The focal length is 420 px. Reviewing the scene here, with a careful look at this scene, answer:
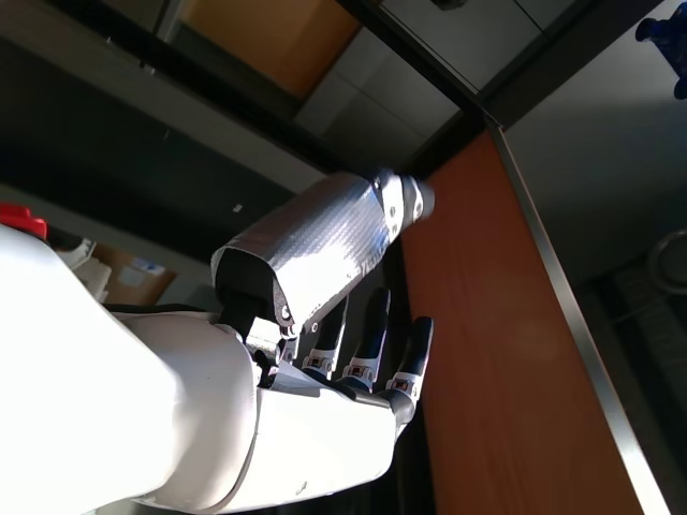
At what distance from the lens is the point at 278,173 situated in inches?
104.34

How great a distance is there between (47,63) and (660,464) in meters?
4.09

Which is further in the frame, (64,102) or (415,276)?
(64,102)

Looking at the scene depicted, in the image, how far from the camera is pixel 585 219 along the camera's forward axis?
8.794 feet

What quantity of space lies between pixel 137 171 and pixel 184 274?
3.660ft

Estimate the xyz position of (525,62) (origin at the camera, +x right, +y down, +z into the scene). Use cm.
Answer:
(96.9, -107.4, 227.4)

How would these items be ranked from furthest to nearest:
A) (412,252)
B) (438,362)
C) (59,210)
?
(59,210)
(412,252)
(438,362)

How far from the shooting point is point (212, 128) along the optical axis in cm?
240.4

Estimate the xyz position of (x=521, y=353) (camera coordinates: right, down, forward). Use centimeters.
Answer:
(22.0, 11.8, 53.0)

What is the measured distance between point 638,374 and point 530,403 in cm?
291.7

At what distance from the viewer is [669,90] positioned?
6.502ft

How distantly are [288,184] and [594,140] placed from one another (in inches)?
69.54

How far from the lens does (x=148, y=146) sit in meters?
2.55

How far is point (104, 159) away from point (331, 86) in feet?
4.91

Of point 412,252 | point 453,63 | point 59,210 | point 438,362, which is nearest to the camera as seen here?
point 438,362

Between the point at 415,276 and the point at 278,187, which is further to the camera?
the point at 278,187

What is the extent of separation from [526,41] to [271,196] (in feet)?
5.72

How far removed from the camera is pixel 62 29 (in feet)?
6.51

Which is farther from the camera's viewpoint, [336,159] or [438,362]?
[336,159]

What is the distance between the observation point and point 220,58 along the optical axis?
8.526ft

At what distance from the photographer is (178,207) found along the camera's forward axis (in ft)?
9.64

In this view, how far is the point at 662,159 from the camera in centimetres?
228.6

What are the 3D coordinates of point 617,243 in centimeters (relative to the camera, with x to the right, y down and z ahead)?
(183.3, -11.6, 283.4)
